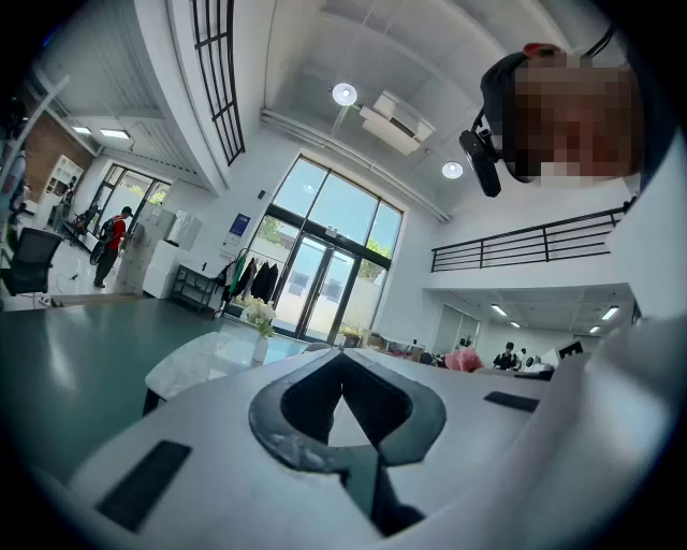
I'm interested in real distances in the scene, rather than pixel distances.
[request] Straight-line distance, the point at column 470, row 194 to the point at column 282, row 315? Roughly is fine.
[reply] Around 6.1 meters.
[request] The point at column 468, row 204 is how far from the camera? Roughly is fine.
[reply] Around 3.9 meters.
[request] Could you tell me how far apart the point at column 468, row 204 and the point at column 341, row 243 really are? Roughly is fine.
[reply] Around 4.0 meters.
